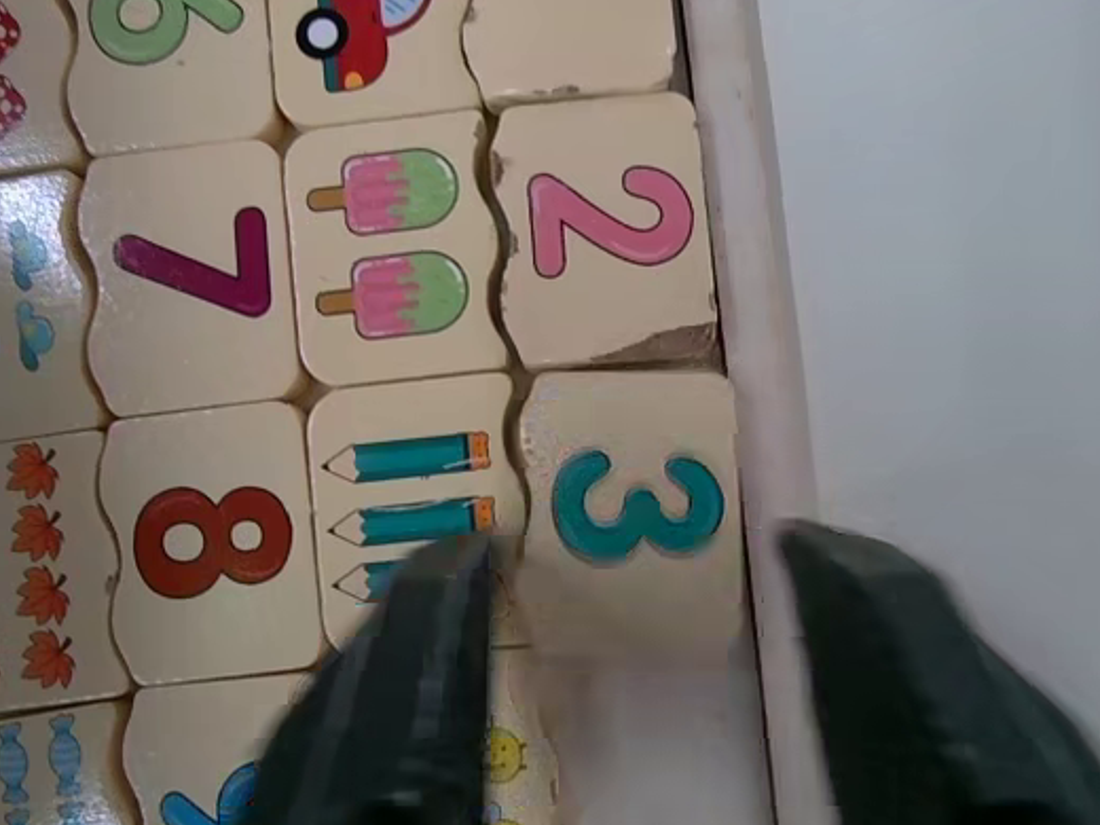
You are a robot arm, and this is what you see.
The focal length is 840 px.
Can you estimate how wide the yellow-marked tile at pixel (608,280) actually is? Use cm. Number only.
2.6
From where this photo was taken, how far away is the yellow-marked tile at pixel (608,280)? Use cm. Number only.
11.1
